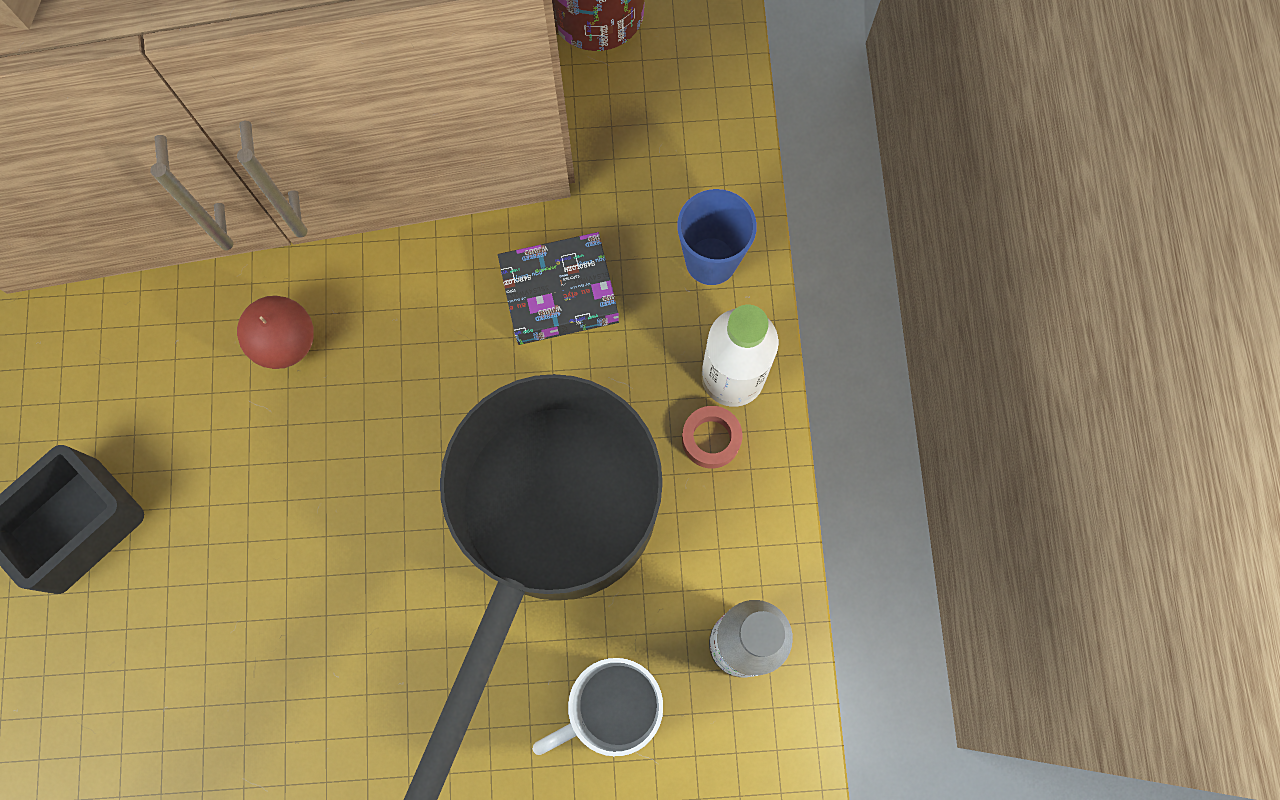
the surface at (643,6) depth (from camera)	106 cm.
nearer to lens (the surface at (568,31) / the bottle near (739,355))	The bottle near (739,355).
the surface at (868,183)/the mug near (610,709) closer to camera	The mug near (610,709).
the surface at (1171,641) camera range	96 cm.
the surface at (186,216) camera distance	94 cm.
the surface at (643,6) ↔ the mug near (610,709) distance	63 cm.
